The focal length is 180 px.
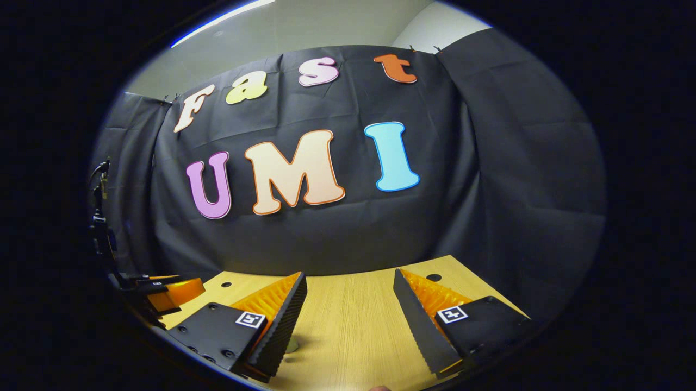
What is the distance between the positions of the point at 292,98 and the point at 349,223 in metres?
0.642

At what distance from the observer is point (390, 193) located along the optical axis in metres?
0.627

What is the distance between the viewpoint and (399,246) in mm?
650

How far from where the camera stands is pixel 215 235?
560mm

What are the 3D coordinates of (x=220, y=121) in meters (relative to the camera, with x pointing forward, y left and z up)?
(0.533, 0.564, 0.391)

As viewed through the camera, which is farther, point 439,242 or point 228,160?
point 439,242

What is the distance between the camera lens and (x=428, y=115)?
62.5 centimetres

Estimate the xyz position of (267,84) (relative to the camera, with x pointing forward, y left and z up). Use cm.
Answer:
(56.8, 37.7, 60.6)

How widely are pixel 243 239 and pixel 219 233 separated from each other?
11.3 cm

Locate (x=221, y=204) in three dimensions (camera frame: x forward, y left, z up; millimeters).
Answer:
(565, 514, -20)

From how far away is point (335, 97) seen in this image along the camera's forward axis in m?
0.612

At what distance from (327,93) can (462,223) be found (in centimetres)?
87.5

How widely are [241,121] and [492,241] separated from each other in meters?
1.265

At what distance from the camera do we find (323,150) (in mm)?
611

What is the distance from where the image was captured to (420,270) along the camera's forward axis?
1.970 ft

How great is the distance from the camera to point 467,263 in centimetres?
64.7

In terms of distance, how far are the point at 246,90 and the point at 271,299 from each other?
92.0 cm

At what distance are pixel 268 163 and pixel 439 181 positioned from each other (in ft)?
2.207

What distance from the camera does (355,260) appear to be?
661mm
